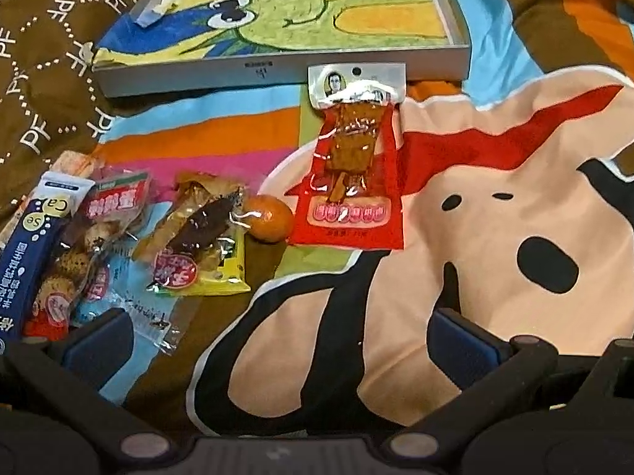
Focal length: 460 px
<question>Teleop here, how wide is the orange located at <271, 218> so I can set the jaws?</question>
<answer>36 millimetres</answer>
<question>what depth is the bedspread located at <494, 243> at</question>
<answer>237 millimetres</answer>
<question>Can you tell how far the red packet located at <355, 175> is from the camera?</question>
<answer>338 millimetres</answer>
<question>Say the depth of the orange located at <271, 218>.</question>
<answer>312 millimetres</answer>
